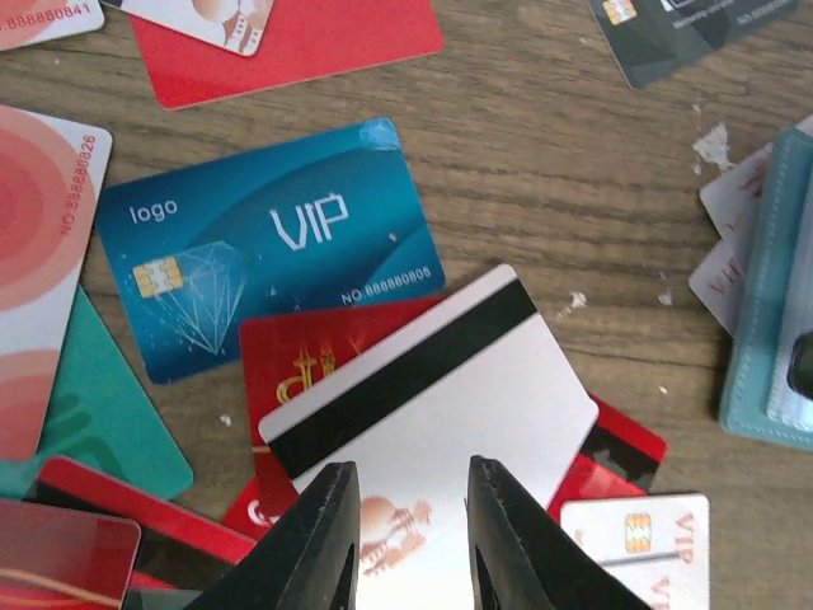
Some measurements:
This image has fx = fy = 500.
longest extent of the blue VIP card at pixel (311,223) = 85 mm
the blue VIP card at pixel (311,223) to the card holder at pixel (757,409) straight line = 154 mm
depth of the white VIP card at pixel (475,380) = 146 mm
